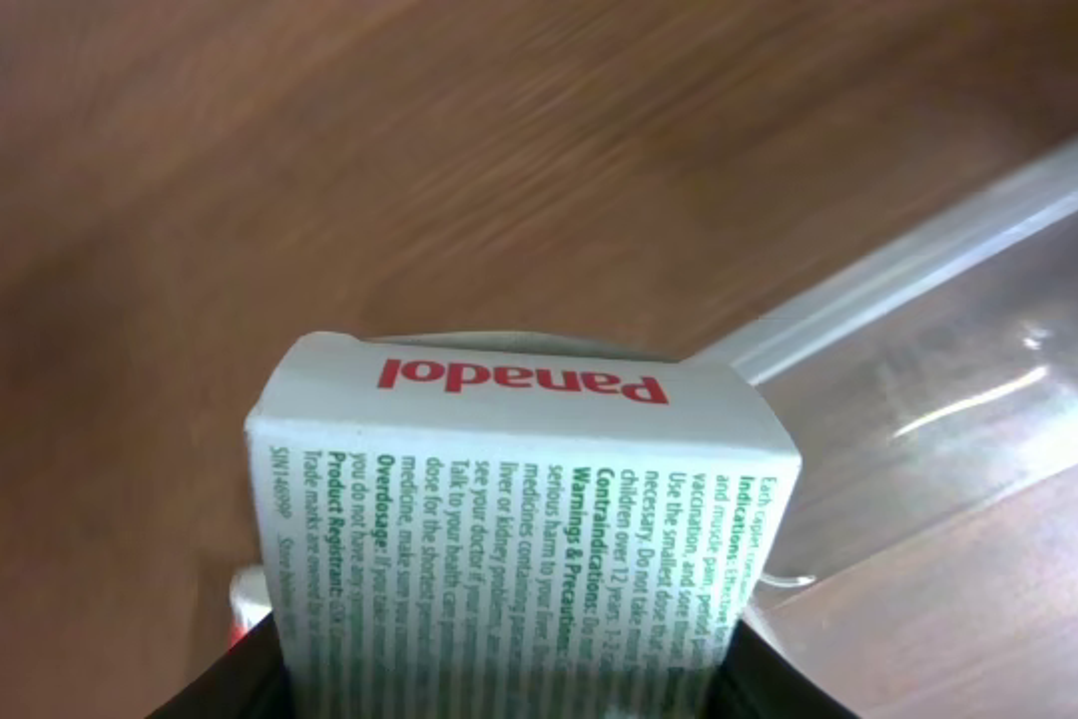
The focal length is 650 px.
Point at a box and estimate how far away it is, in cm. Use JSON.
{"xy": [518, 502], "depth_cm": 6.3}
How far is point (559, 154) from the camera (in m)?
0.265
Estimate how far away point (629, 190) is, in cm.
26.4
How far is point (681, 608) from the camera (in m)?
0.068
